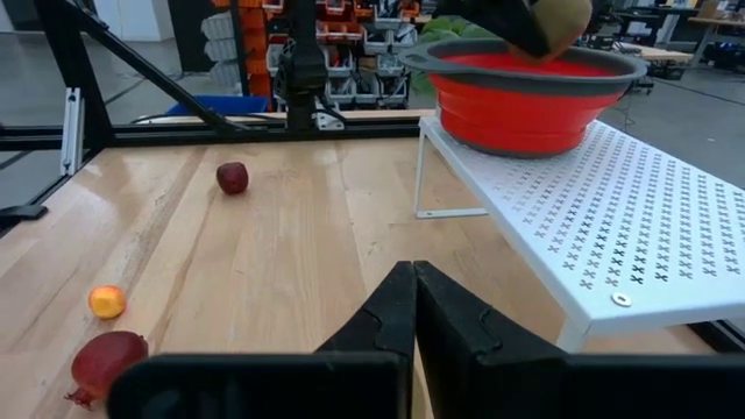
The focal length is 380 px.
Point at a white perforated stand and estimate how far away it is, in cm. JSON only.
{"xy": [622, 221], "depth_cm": 25.9}
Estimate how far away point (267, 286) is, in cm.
39.0
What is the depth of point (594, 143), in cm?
38.9
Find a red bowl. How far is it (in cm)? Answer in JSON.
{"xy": [520, 106], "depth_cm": 29.6}
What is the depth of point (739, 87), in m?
5.070
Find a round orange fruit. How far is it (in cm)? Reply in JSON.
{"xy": [107, 302], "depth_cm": 33.8}
